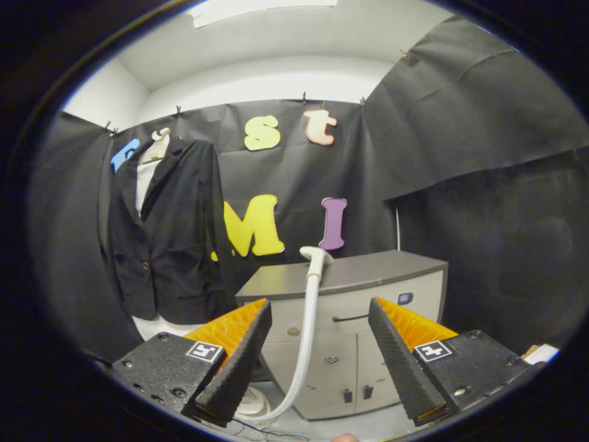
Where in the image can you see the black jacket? (170, 233)
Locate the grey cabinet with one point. (348, 331)
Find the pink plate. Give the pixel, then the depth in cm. Not in this picture
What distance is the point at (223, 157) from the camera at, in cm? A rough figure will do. ~92 centimeters
